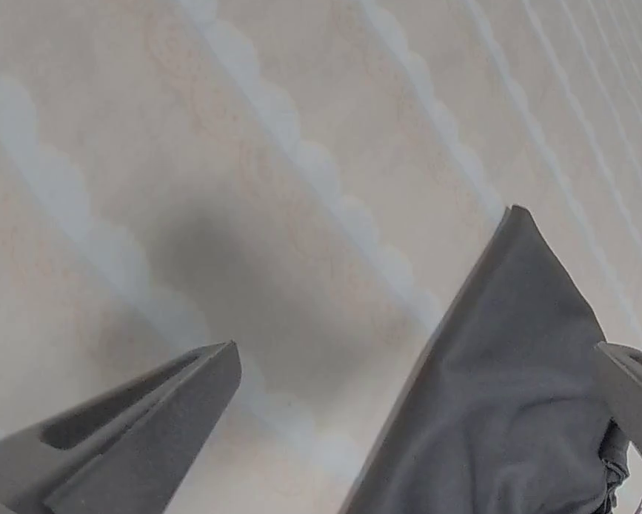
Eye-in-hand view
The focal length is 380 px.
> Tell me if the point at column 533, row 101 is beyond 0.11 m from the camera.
yep
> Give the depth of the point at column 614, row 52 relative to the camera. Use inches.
around 12.2 in
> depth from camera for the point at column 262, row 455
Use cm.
around 14.7 cm
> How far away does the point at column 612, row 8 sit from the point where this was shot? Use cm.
around 32.0 cm
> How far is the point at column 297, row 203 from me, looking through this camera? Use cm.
around 15.1 cm
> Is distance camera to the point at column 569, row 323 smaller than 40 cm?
yep
